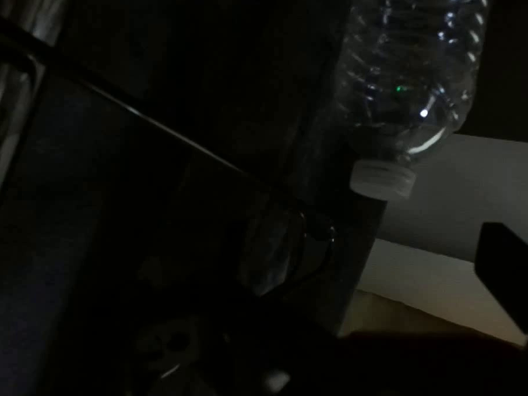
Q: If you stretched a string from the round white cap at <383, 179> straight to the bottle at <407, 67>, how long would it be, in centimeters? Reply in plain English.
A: Going straight from the round white cap at <383, 179> to the bottle at <407, 67> covers 4.8 cm.
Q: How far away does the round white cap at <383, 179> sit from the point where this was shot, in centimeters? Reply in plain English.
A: The camera sees the round white cap at <383, 179> at a depth of 17.9 cm.
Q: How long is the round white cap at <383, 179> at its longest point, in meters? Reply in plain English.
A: At full length, the round white cap at <383, 179> measures close to 0.026 m.
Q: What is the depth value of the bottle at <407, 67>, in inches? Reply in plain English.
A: The z-distance from the camera to the bottle at <407, 67> is 7.0 in.
